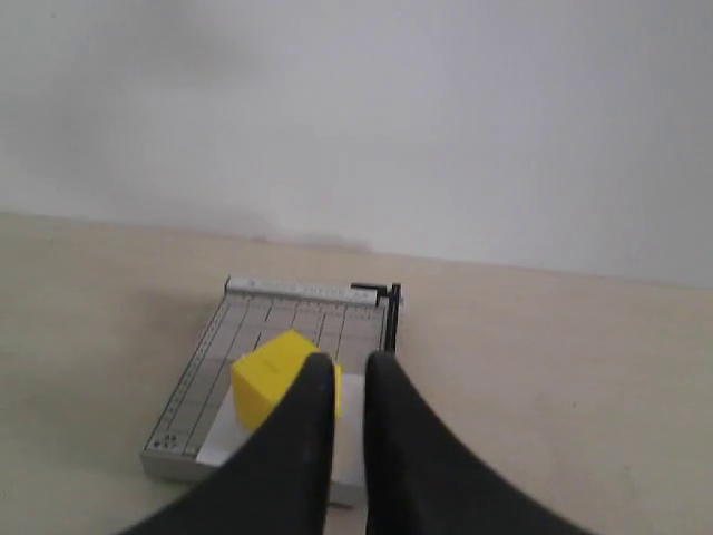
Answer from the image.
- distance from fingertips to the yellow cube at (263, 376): 12.1 inches
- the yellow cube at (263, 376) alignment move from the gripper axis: 2.5 inches left, 6.4 inches down
